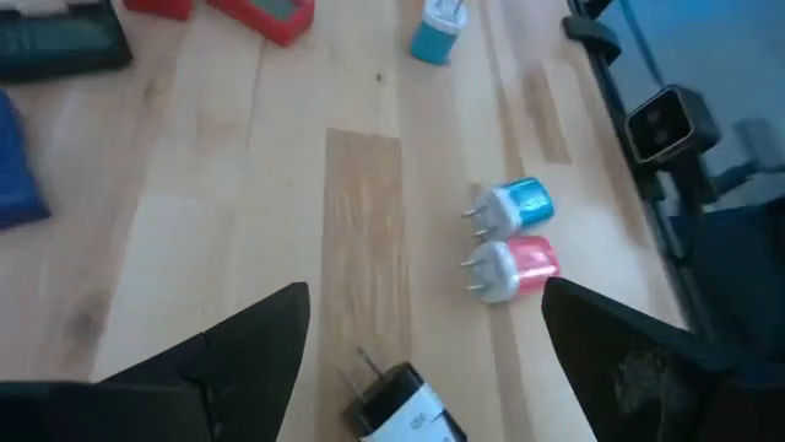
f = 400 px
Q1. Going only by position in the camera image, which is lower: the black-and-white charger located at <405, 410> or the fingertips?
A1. The black-and-white charger located at <405, 410>.

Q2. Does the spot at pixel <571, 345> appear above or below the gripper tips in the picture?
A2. Below.

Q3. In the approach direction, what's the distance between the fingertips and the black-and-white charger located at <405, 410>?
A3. 0.021 m.

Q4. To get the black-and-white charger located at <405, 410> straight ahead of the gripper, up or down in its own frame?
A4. Down.

